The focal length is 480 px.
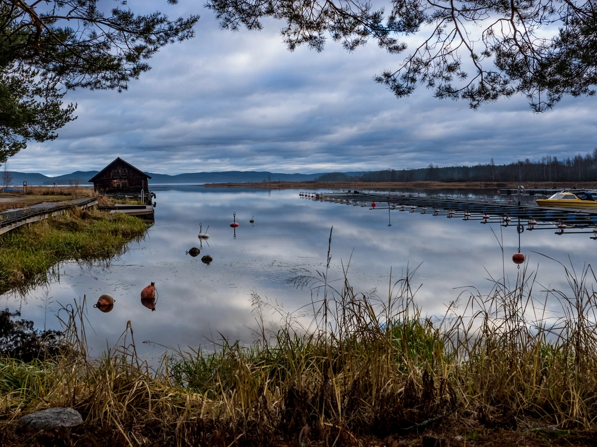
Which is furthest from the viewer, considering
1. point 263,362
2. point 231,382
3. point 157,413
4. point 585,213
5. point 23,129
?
point 585,213

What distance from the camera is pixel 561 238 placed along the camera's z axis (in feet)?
76.7

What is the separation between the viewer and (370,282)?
13.1m

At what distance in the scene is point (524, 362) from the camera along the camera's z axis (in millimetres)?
3448

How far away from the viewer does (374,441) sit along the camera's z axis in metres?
2.46

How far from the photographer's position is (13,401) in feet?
12.1

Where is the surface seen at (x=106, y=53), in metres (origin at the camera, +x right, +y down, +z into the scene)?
(-2.80, -2.49, 7.18)

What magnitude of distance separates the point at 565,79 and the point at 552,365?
3.68 meters

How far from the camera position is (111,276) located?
1368cm

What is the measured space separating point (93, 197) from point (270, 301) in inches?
1122

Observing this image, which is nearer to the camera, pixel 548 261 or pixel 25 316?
pixel 25 316

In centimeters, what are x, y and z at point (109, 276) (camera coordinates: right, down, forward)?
(-522, 146, 1365)

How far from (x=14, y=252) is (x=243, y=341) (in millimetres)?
9194

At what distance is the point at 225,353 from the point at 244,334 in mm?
3330

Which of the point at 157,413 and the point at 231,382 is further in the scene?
the point at 231,382

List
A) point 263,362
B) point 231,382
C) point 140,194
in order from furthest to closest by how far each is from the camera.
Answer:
point 140,194
point 263,362
point 231,382

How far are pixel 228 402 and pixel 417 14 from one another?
16.8 feet

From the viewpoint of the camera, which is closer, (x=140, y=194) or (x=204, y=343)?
(x=204, y=343)

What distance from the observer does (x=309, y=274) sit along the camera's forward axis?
1401 cm

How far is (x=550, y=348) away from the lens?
4207 millimetres

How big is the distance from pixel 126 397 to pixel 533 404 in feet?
8.92

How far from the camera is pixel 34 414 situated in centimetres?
293

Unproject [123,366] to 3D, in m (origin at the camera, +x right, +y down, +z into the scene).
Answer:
(-1.36, 1.13, 3.88)
